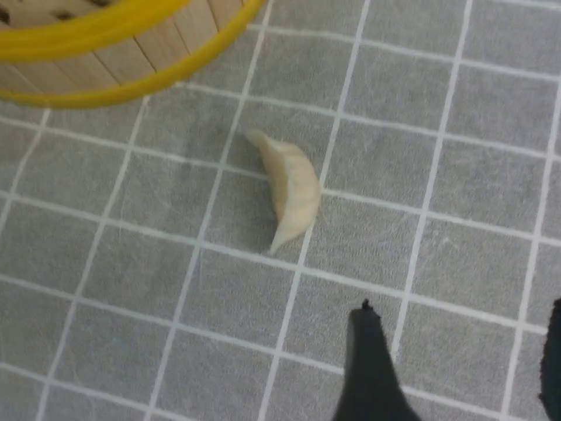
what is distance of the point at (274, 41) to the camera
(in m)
0.279
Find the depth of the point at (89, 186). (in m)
0.264
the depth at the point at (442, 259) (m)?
0.243
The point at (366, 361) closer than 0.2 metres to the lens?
Yes
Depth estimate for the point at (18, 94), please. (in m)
0.263
